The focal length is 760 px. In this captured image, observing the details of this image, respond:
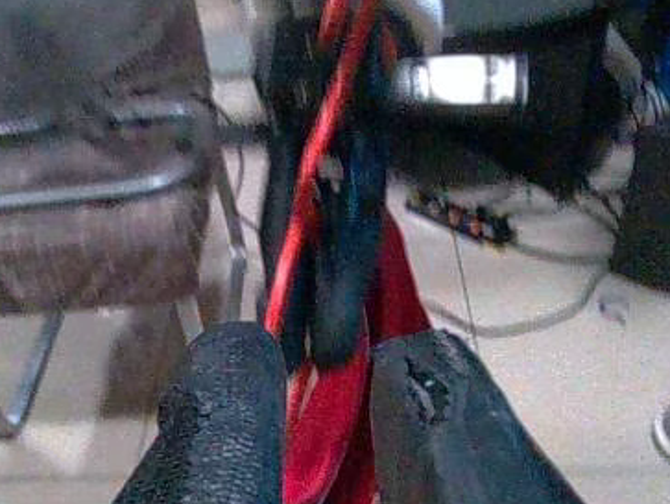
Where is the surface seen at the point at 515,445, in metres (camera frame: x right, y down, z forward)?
(0.017, 0.018, 0.070)

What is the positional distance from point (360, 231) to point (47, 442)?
113.1 centimetres

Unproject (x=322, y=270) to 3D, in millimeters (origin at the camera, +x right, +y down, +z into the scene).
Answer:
(-4, 5, 207)

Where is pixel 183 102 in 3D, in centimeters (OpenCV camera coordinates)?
(-22.9, -22.3, 112.8)

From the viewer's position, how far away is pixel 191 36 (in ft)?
3.74

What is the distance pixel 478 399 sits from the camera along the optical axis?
75 millimetres

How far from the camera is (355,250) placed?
0.20 metres

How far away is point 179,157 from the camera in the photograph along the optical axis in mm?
1029

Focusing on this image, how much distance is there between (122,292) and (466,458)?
0.99 metres

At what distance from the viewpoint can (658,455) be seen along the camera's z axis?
1030 mm

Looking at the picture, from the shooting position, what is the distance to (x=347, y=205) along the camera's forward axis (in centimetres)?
20.8

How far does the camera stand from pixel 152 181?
1002 mm

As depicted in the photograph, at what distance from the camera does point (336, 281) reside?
202 millimetres

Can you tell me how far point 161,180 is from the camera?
3.290 feet

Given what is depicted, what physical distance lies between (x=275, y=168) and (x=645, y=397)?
1.01m

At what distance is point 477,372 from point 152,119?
1084 mm

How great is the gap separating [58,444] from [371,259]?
1.12m

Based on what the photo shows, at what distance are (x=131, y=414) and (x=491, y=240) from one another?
69.7 cm
